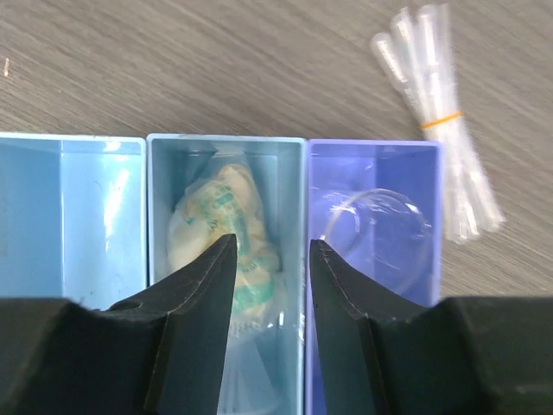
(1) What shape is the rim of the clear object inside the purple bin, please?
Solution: The rim is round.
(2) The point at (117, 179) — depth? Tell me briefly.
Solution: Close to 216 mm.
(3) Range to the green-beige packet at (218, 222)? Tell me briefly.
Solution: Looks like 194 mm.
(4) distance from camera to the point at (539, 91)? Tell me briefly.
Solution: 263 mm, roughly.
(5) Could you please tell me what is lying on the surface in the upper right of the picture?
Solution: It is a bundle of clear, thin sticks or tubes held together by an orange band.
(6) Guess how far the point at (225, 241) is from the lens. Tell me briefly.
Solution: It's 137 mm away.
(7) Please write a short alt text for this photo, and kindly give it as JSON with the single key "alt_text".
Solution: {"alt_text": "Two dark gripper fingers above a row of blue and purple bins on a wood-grain surface"}
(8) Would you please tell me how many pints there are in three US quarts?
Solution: There are six US pints in three US quarts.
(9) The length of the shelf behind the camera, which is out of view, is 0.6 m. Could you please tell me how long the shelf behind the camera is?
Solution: The shelf behind the camera is 0.6 m long.
